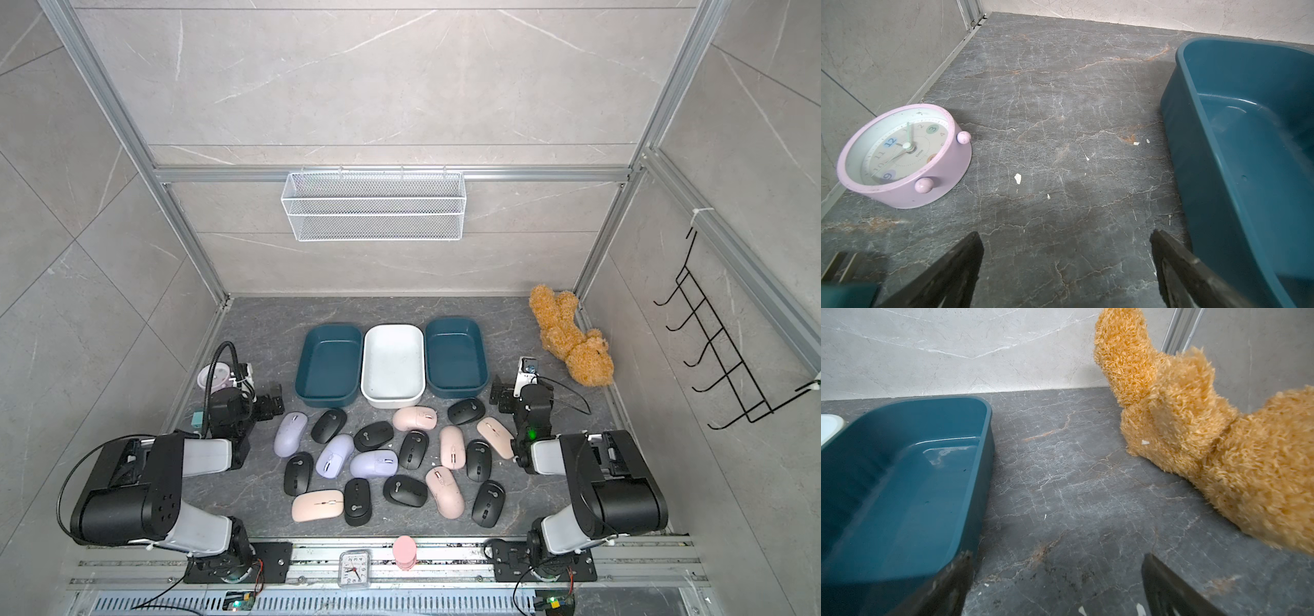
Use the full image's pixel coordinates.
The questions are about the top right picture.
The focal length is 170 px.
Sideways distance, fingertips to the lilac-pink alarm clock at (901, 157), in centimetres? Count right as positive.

-14.1

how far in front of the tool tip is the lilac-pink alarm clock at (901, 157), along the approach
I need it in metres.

0.065

